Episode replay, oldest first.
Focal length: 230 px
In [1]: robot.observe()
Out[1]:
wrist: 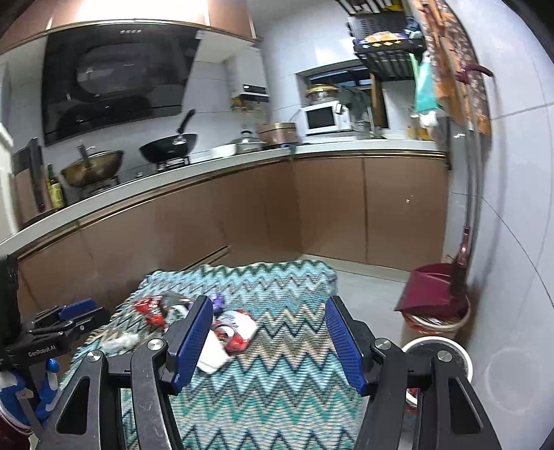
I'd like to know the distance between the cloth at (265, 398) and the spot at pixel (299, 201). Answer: ~123.6 centimeters
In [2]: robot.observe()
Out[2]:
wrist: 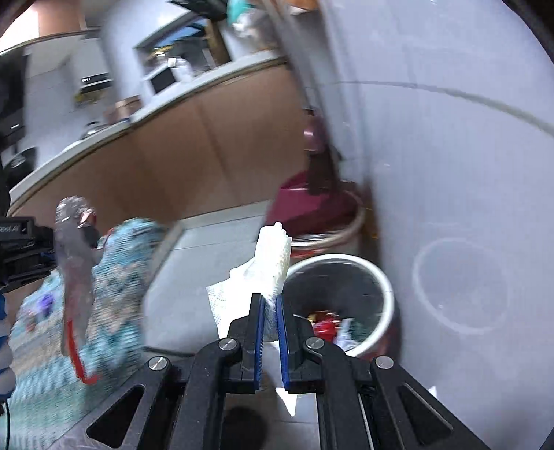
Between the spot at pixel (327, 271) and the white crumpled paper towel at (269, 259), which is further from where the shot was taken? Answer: The spot at pixel (327, 271) is further.
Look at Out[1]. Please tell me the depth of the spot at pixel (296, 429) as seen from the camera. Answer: 21.1 centimeters, roughly.
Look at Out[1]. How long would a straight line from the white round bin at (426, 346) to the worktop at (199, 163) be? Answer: About 102.9 centimeters apart.
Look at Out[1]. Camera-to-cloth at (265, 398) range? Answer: I'd estimate 26.7 centimeters.
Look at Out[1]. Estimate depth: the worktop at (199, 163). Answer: Close to 84.1 centimeters.
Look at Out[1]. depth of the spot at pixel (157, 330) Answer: The camera is 43.6 centimeters from the spot at pixel (157, 330).
